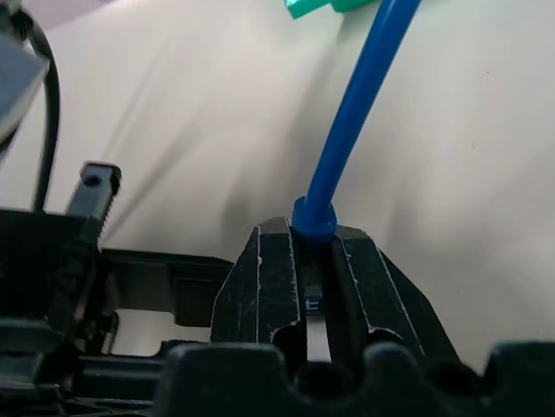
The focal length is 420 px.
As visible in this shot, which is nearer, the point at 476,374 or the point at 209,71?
the point at 476,374

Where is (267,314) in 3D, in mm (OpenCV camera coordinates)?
(-2, 18, 70)

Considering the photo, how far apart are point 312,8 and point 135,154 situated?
125 millimetres

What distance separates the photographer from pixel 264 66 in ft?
0.71

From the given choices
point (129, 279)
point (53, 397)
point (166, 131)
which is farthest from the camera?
point (166, 131)

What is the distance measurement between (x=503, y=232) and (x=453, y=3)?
100mm

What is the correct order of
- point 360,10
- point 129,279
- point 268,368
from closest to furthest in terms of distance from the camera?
point 268,368, point 129,279, point 360,10

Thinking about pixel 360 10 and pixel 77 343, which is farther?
pixel 360 10

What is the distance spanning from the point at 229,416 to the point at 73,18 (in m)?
0.44

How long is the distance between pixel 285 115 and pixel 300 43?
0.04 m

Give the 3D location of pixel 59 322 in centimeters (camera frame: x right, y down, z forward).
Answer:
(-4.8, 2.5, 9.1)

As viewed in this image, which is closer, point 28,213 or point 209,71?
point 28,213

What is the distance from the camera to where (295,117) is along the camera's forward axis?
19.1 centimetres

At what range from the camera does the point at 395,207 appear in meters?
0.14

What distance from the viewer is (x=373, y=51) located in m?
0.07

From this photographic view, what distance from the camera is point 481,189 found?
0.13 meters

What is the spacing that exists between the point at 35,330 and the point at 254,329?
52 mm

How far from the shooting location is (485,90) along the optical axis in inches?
5.80

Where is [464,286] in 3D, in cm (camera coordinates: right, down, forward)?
(5.4, 2.3, 12.1)

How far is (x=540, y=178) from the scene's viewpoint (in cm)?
12.5

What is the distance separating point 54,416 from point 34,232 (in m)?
0.05

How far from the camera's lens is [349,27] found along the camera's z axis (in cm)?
19.8

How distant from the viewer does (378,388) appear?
0.172ft
